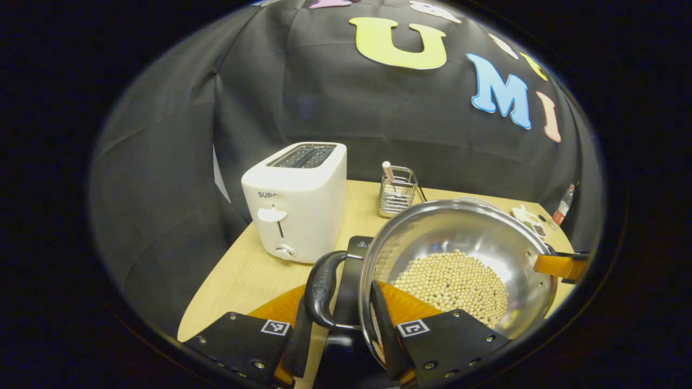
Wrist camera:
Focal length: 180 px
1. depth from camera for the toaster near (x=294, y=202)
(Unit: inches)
7.8 inches.
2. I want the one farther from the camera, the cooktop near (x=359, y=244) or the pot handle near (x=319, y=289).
The cooktop.
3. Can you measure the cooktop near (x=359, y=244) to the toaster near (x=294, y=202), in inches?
5.3 inches.
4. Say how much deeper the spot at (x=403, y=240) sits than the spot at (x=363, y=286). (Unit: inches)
3.4 inches.
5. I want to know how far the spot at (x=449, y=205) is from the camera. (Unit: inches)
8.5 inches.
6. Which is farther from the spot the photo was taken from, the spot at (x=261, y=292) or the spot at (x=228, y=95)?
The spot at (x=228, y=95).
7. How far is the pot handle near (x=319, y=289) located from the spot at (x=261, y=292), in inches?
7.4 inches.
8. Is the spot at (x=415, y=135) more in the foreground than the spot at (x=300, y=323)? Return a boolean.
False
